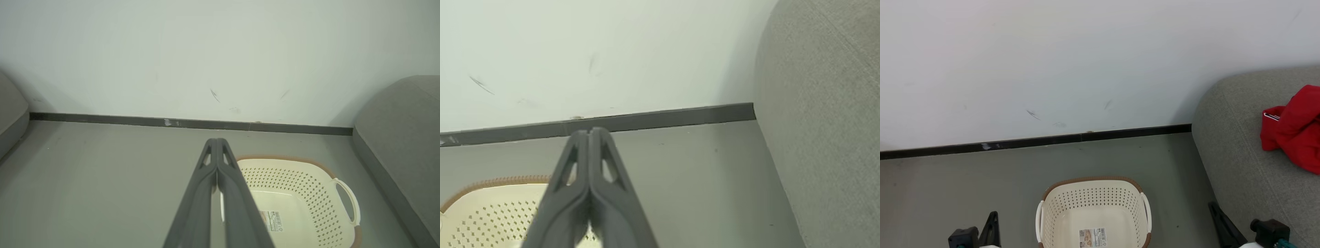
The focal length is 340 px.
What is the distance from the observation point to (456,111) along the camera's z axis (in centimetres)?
71.2

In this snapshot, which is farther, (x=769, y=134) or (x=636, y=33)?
(x=636, y=33)

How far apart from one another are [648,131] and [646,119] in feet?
0.10

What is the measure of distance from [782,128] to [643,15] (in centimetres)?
28.5

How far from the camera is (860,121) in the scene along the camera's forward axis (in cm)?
31.9

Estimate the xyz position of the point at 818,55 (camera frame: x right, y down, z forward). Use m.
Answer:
(0.155, -0.069, 0.392)

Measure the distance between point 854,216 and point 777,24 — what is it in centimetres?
27.7

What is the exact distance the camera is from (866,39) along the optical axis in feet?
1.15

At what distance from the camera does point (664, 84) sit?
693 mm

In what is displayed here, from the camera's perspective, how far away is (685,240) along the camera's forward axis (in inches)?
22.44

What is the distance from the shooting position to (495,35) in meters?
0.59

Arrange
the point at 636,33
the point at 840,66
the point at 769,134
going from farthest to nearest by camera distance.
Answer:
the point at 636,33, the point at 769,134, the point at 840,66

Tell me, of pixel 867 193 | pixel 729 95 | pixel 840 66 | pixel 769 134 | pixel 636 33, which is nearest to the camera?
pixel 867 193

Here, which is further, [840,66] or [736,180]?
[736,180]

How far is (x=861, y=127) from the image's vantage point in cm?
31.7

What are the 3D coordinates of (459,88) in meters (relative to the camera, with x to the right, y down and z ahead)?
(-0.427, -0.079, 0.669)

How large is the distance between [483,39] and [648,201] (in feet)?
1.42

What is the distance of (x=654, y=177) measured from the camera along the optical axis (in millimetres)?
670

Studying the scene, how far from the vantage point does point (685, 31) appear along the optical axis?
2.023 ft

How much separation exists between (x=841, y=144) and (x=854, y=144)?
0.01 m

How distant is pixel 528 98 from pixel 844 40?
0.55 m

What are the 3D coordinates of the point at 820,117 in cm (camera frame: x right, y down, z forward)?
(14.9, -0.6, 37.2)

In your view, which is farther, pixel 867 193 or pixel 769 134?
pixel 769 134
